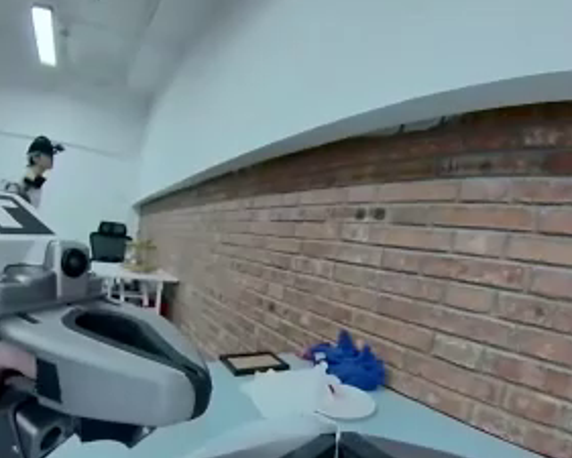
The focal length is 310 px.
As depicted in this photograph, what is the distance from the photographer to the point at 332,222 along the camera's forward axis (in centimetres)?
96.6

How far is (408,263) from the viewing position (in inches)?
27.89

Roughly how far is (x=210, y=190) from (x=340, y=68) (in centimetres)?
128.7

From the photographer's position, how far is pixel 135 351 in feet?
0.439

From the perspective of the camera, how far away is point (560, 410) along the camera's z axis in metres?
0.351

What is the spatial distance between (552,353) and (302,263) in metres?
0.793

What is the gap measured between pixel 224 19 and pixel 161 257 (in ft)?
6.704

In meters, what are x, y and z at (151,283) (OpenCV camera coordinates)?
(-1.060, 0.403, 2.351)

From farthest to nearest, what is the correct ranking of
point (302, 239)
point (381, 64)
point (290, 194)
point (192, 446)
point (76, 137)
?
point (76, 137) → point (290, 194) → point (302, 239) → point (381, 64) → point (192, 446)

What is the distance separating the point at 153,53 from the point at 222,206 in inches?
115.12

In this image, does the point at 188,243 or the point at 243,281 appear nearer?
the point at 243,281

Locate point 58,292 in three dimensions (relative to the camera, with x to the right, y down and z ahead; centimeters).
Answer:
(-13.4, 3.1, 16.1)

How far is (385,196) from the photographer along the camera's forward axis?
2.658ft

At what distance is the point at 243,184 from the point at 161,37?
2761mm

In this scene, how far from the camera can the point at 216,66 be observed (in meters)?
1.941

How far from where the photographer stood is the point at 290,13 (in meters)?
1.241

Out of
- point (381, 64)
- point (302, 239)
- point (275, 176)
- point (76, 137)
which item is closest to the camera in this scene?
point (381, 64)

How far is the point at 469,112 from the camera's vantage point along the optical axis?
0.641 metres

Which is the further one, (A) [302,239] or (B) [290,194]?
(B) [290,194]

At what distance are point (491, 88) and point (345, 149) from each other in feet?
1.732

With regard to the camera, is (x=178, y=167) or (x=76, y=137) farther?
(x=76, y=137)

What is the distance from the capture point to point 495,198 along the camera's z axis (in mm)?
557

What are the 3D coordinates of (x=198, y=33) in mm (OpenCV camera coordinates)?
(-867, -1866, 2800)
